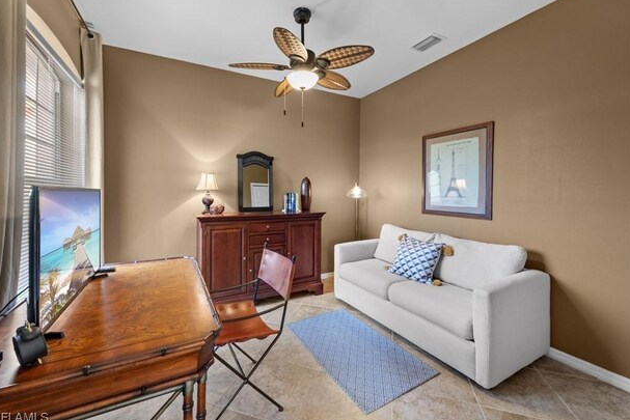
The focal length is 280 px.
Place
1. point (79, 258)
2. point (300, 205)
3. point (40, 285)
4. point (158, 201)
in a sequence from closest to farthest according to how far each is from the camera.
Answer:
point (40, 285) → point (79, 258) → point (158, 201) → point (300, 205)

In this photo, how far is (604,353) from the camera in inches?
82.5

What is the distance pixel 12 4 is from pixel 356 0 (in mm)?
2166

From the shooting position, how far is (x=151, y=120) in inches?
124

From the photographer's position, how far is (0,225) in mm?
1177

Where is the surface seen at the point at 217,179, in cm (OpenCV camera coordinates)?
(-126, -39, 352)

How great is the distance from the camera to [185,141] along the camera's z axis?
332 centimetres

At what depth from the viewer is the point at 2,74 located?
1.17 meters

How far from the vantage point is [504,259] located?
2.35 m

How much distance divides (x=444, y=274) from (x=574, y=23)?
90.2 inches

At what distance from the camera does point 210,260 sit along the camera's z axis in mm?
3010

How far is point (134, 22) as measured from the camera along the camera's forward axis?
100.0 inches

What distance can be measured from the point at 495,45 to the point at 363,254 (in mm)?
2580

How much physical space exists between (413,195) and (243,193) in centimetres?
225

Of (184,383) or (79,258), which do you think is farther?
(79,258)

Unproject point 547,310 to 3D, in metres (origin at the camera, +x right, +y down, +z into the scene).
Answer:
(1.91, 0.83, 2.32)

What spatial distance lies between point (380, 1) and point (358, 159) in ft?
8.22

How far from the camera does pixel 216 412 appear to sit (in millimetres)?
1713

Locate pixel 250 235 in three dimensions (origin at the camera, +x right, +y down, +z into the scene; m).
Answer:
(-0.76, 0.30, 3.23)

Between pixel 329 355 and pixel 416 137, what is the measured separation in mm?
2771

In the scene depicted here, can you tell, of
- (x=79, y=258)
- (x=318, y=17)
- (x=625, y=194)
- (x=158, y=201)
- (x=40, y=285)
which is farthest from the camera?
(x=158, y=201)

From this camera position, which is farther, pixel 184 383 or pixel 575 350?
pixel 575 350
